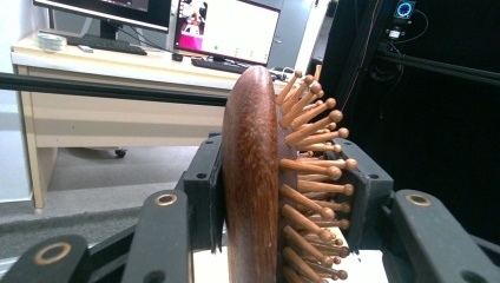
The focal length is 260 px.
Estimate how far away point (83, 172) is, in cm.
152.6
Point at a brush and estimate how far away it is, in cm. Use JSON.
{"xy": [250, 177], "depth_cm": 7.4}
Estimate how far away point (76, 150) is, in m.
1.711
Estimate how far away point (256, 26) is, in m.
1.602
